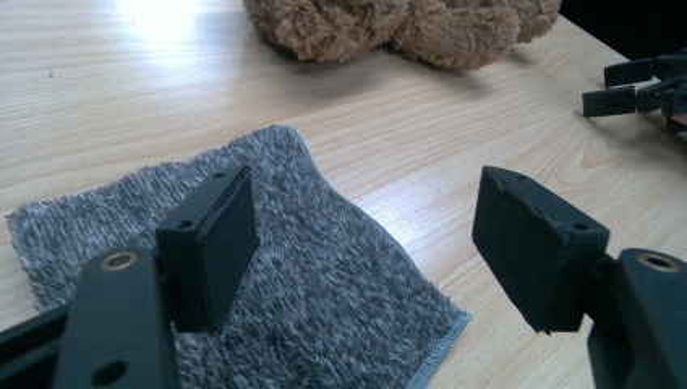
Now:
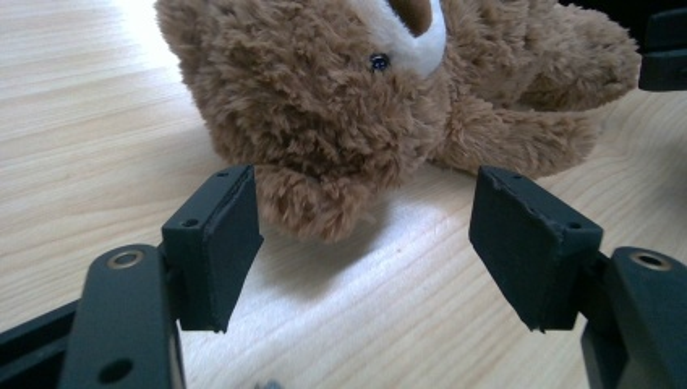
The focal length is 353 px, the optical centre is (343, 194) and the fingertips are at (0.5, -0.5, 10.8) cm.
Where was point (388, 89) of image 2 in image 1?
out of view
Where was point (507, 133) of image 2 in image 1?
[455, 23]
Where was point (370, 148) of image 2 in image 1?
out of view
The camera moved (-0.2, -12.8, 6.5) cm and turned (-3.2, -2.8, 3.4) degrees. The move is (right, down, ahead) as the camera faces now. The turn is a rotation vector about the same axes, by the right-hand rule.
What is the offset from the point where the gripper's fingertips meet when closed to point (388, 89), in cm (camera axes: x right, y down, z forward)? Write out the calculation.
Same point in image 1: out of view, so can't triangulate
Estimated depth ≈ 15.3 cm
Right of the camera = (x − centre x) × depth ÷ focal length = (388 − 343) × 15.3 ÷ 353 = 2.0 cm
Down from the camera = (y − centre y) × depth ÷ focal length = (89 − 194) × 15.3 ÷ 353 = -4.6 cm
Offset = (right, down, depth) − fingertips = (2.0, -4.6, 15.3) − (0.5, -0.5, 10.8) = (1.5, -4.1, 4.5) cm
Between the fingers? no
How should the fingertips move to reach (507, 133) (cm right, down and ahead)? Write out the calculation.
Same point in image 1: (455, 23)
Lens distortion: small
Corrected for the turn = (455, 23) rotated by (3.2, 2.8, -3.4) degrees = (467, -12)
Shift in y = -12 − 133 = -145 px
Pixels from centre = -12 − 194 = -206 px
Depth = (focal length × move down − pixels from centre × move ahead) ÷ shift = (353 × (-12.8) − (-206) × 6.5) ÷ (-145) = (-4518.4 − (-1339)) ÷ (-145) = -3179.4 ÷ (-145) = 21.9 cm
Right of the camera = (x − centre x) × depth ÷ focal length = (507 − 343) × 21.9 ÷ 353 = 10.2 cm
Down from the camera = (y − centre y) × depth ÷ focal length = (133 − 194) × 21.9 ÷ 353 = -3.8 cm
Offset = (right, down, depth) − fingertips = (10.2, -3.8, 21.9) − (0.5, -0.5, 10.8) = (9.7, -3.3, 11.1) cm
Between the fingers? no
